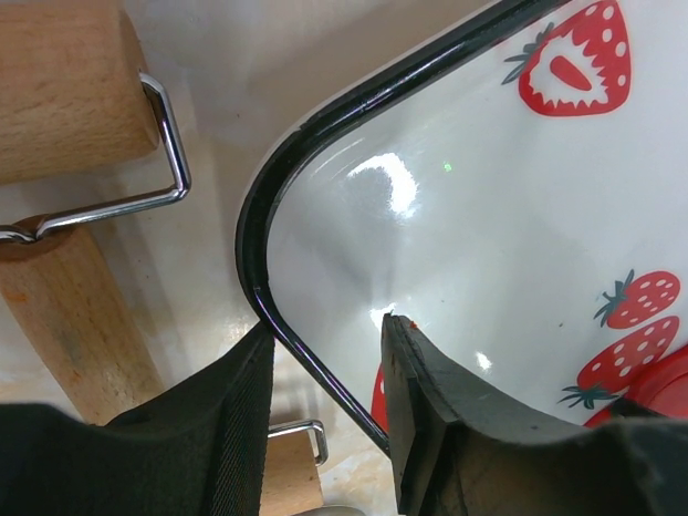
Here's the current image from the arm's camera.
Input: What's the lateral misalignment of the rolling pin at [3, 100] relative to the jaws in cm? Positive means right.
Output: -5.3
Input: Quick one: depth of the rolling pin at [3, 100] in cm?
Output: 7.6
